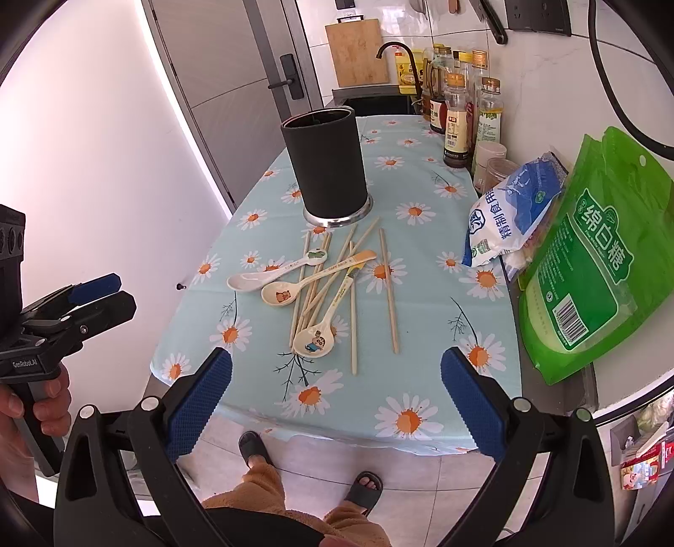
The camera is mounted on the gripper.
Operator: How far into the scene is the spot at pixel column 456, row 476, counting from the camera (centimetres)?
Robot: 74.0 centimetres.
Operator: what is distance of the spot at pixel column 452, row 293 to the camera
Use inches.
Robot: 11.3 inches.
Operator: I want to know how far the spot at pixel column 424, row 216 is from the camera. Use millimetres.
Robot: 380 millimetres.
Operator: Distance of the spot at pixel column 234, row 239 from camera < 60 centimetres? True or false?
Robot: True.
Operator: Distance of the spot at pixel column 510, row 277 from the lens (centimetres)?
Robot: 27.6 centimetres.
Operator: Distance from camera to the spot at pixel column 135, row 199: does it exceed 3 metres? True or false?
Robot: False.
